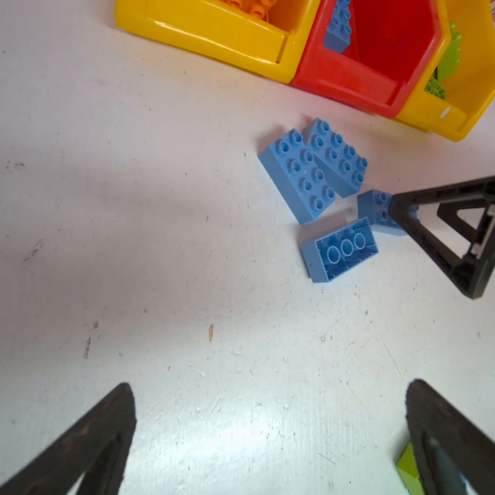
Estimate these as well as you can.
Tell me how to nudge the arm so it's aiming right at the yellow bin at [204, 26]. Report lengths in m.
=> Left by 0.038 m / up by 0.123 m.
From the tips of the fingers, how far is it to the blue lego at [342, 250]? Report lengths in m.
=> 0.156 m.
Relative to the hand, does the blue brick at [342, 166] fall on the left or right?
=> Right.
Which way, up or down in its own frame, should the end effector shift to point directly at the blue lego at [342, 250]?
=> Down.
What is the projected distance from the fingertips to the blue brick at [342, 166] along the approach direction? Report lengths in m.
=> 0.174 m.
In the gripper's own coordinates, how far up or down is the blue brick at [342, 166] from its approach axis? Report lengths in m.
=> Up by 0.037 m.
